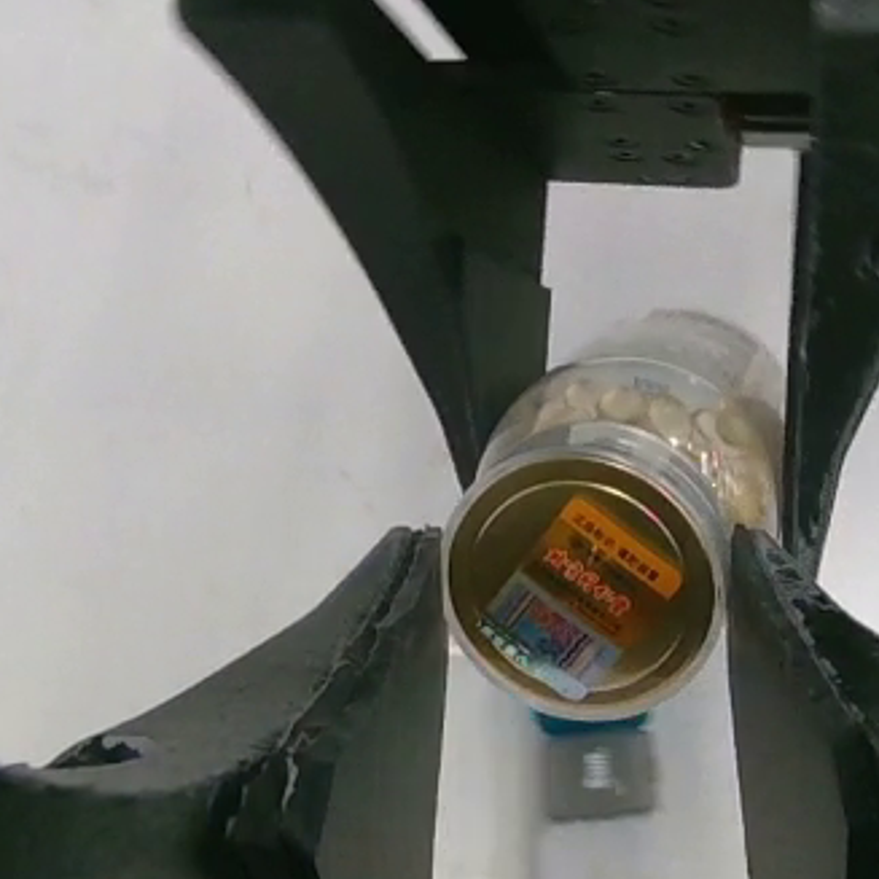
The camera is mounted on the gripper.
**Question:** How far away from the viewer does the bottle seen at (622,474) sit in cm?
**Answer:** 14.0 cm from the camera.

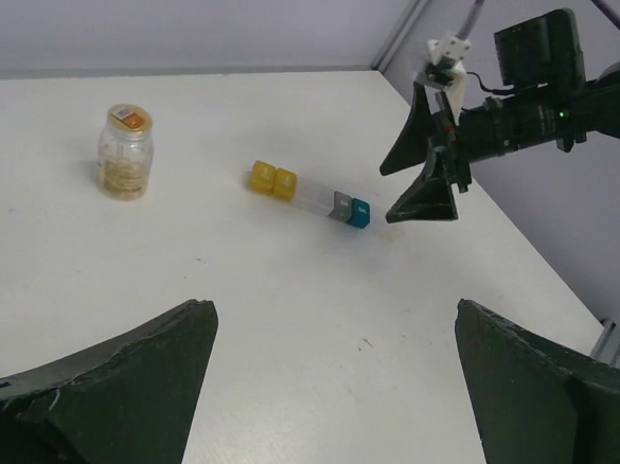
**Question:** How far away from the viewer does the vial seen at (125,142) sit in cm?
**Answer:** 38.9 cm from the camera.

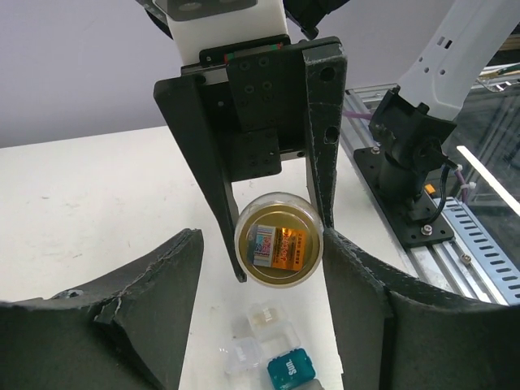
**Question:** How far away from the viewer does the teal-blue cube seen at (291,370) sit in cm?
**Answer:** 29.1 cm from the camera.

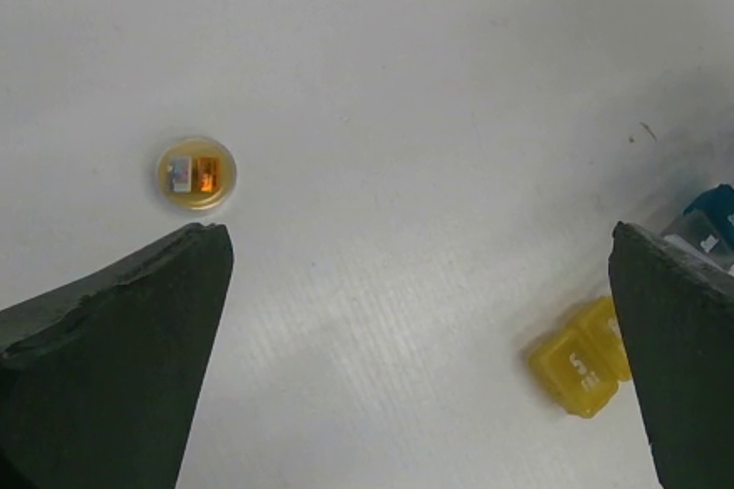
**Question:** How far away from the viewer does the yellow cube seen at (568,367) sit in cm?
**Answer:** 34.1 cm from the camera.

